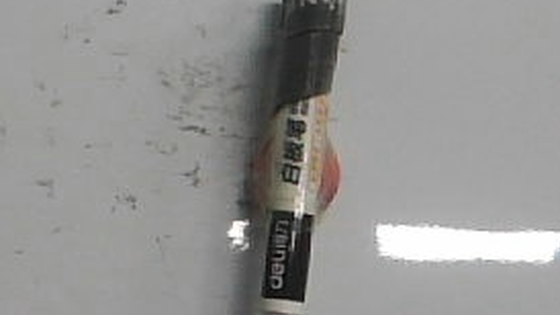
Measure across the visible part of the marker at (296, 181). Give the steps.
Actual size ~ 2.6 cm
Endpoints: (257, 180), (337, 184)
Size in pixels = sqrt((337 - 257)**2 + (184 - 180)**2) = 80 px
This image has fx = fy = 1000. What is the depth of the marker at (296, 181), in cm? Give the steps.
Distance from the camera = focal length * actual size / size in pixels = 1000 * 2.6 / 80 = 32.5 cm
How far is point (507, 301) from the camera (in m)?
0.34
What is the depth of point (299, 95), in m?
0.32
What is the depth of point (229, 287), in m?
0.34
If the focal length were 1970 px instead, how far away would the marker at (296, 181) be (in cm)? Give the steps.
Distance from the camera = focal length * actual size / size in pixels = 1970 * 2.6 / 80 = 64.0 cm
